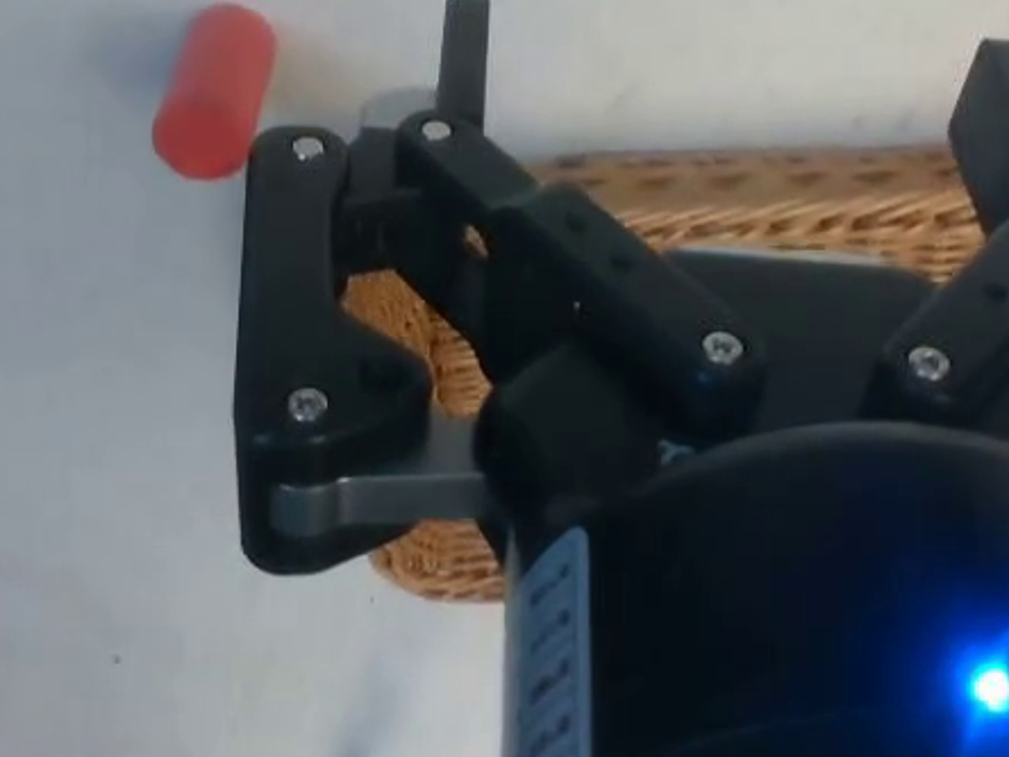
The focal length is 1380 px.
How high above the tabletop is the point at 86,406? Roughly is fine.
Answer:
0 mm.
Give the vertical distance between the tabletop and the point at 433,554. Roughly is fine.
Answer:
48 mm.
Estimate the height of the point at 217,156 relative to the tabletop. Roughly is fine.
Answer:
61 mm.
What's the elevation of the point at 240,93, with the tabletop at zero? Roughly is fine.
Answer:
48 mm.
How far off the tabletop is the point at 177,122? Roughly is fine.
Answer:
61 mm.
